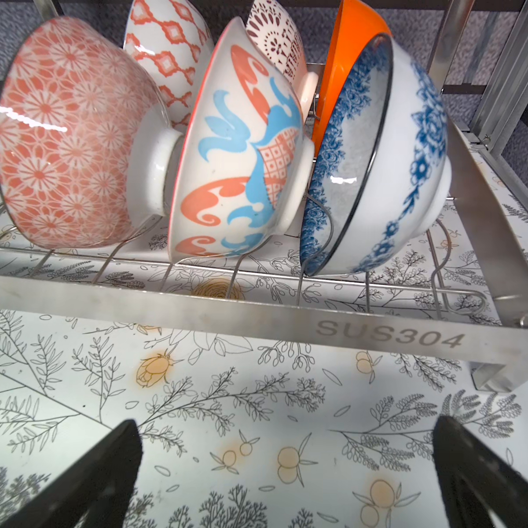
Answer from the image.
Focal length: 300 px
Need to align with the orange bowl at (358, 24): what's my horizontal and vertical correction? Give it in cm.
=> right 4.8 cm; up 13.5 cm
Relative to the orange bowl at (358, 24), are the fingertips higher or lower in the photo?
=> lower
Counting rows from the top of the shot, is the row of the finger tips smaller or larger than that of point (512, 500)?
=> smaller
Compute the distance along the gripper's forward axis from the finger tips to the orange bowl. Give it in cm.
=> 18.4 cm
